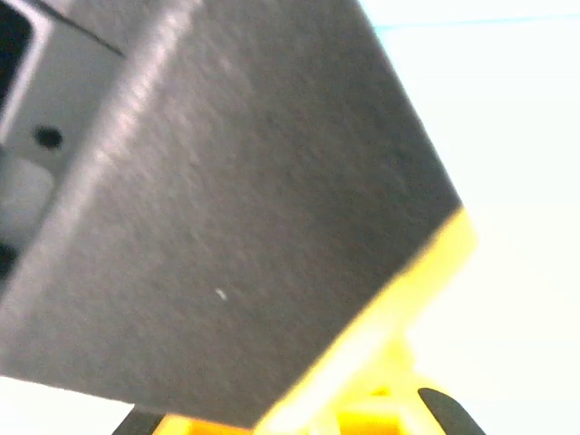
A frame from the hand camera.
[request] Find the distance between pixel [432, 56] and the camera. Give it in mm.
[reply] 176 mm
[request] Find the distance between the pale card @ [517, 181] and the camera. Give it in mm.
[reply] 144 mm
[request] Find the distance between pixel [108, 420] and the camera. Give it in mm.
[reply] 134 mm
